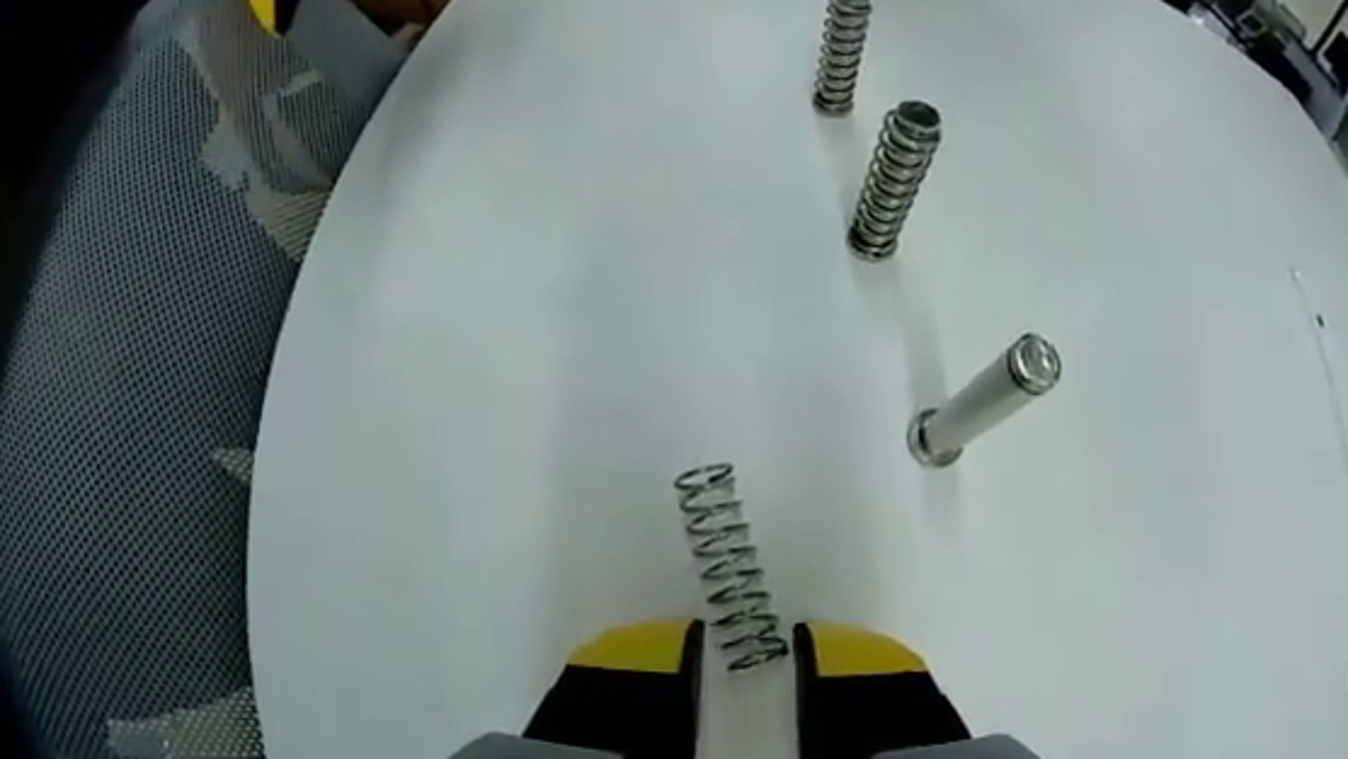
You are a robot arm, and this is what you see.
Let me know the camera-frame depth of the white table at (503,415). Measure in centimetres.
14.2 centimetres.
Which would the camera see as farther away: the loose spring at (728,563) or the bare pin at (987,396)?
The loose spring.
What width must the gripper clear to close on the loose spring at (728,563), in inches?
0.6 inches.
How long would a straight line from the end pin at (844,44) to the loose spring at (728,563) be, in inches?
7.0 inches.
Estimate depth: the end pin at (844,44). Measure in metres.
0.151 metres.
